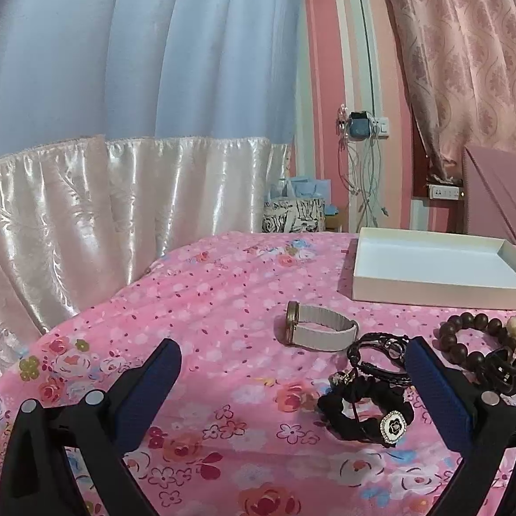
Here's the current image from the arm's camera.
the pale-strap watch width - 7.1cm.
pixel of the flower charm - <393, 427>
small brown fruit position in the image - Not in this picture.
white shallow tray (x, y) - <455, 290>
